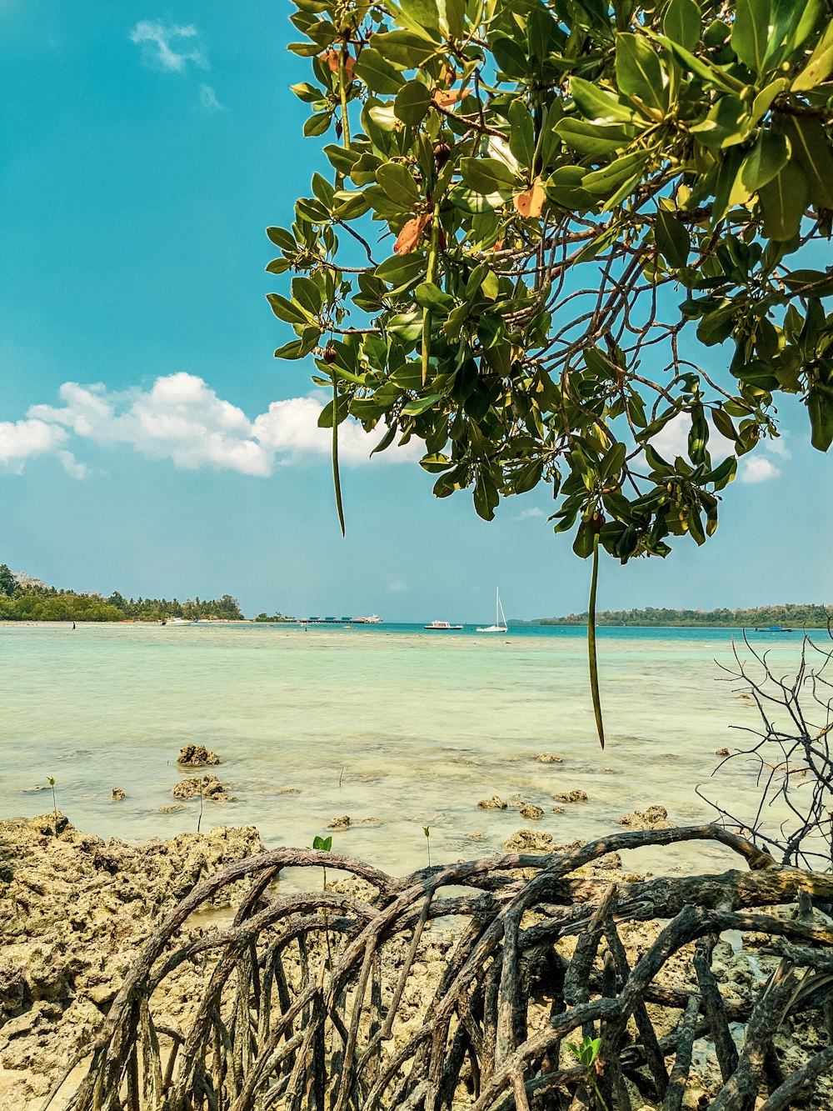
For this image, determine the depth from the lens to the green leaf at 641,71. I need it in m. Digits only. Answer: 1.11
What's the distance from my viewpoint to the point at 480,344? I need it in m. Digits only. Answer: 1.60
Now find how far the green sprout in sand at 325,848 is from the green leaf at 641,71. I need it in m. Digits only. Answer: 1.76
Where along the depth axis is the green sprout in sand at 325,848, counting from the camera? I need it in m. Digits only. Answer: 2.07
